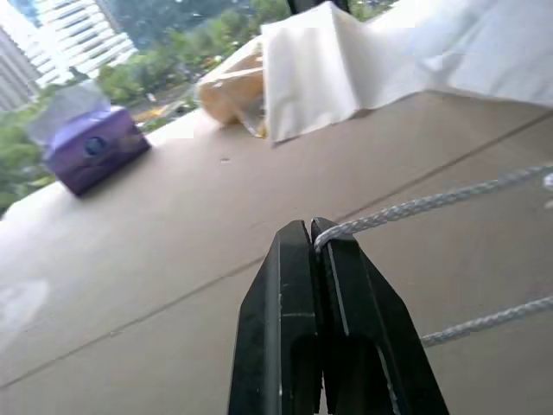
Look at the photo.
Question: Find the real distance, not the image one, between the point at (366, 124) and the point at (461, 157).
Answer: Approximately 9.4 centimetres.

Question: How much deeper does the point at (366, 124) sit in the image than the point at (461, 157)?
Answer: The gap is 7.7 centimetres.

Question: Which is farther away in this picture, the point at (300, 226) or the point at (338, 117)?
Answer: It's the point at (338, 117).

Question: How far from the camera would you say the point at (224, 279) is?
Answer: The camera is 21.2 centimetres from the point at (224, 279).

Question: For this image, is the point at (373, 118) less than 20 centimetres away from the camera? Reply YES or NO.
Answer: NO.

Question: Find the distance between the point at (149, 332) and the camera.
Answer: The camera is 20.4 centimetres from the point at (149, 332).

